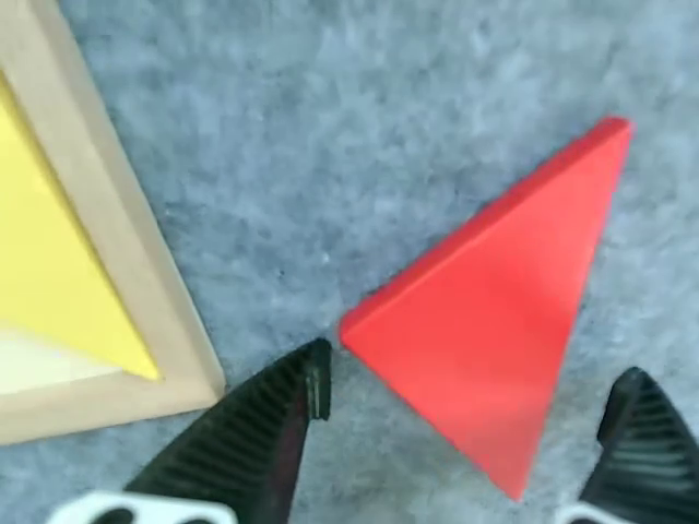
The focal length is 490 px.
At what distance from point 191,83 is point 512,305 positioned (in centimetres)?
7.7

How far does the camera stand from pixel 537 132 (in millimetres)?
94

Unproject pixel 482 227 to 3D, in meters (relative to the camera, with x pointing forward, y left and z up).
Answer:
(0.097, -0.024, 0.007)

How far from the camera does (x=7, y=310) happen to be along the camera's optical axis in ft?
0.334

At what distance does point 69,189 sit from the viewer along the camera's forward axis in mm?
92

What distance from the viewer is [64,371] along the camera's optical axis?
0.119 meters

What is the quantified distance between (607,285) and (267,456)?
7.9cm

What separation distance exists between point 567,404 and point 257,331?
0.260 feet

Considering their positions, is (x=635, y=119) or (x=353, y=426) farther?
(x=353, y=426)

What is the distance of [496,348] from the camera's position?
0.355 ft

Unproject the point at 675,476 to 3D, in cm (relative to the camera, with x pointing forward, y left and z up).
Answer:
(8.0, -5.1, -3.5)

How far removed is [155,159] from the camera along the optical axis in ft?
0.322

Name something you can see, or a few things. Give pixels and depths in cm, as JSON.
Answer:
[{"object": "red triangle", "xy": [490, 316], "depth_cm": 10.4}]

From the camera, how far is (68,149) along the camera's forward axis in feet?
0.290

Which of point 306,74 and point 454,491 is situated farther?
point 454,491

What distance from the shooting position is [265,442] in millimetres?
89

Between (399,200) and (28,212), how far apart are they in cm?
7.1
